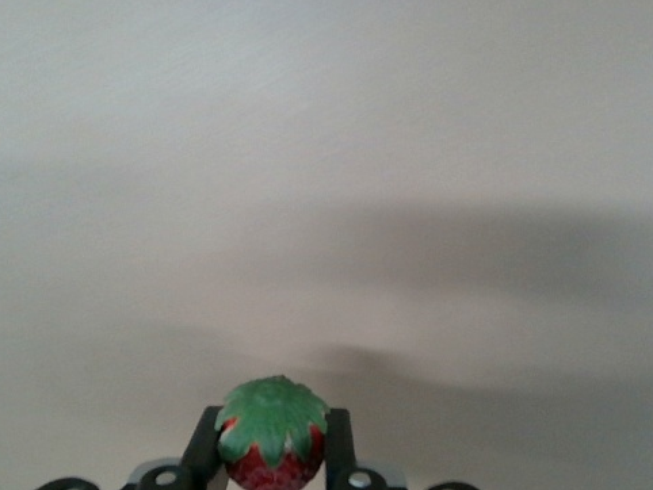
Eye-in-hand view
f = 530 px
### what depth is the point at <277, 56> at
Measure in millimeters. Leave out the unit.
188

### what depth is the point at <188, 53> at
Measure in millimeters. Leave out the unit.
192

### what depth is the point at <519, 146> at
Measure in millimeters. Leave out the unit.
184

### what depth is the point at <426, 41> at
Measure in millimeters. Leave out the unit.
181

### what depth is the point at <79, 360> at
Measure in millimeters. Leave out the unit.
222

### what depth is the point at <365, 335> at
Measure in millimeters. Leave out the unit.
203

